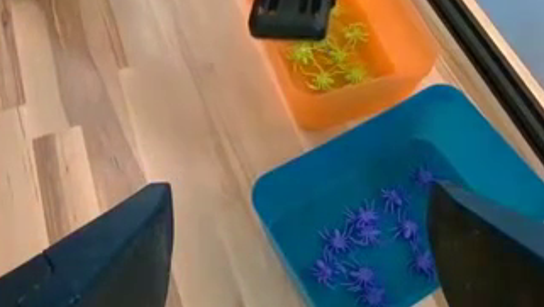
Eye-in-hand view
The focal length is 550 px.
<question>how much further forward from the fingertips to the orange bin near column 405, row 48
In cm, please. A rough figure will do. Use a full sentence.</question>
<answer>The approach-axis offset between the TCP and the orange bin near column 405, row 48 is 41 cm.</answer>
<question>Distance from the end of the fingers to the blue bin near column 427, row 143, please. In cm, please. A rough figure will do. Use a full sentence.</question>
<answer>From the end effector fingertips to the blue bin near column 427, row 143 it is 39 cm.</answer>
<question>Which direction and how far sideways to align the fingertips with the orange bin near column 405, row 48 (cm)? A rough figure will do. Use a full sentence.</question>
<answer>Compared with the fingertips, the orange bin near column 405, row 48 sits off to the side by 13 cm to the right.</answer>
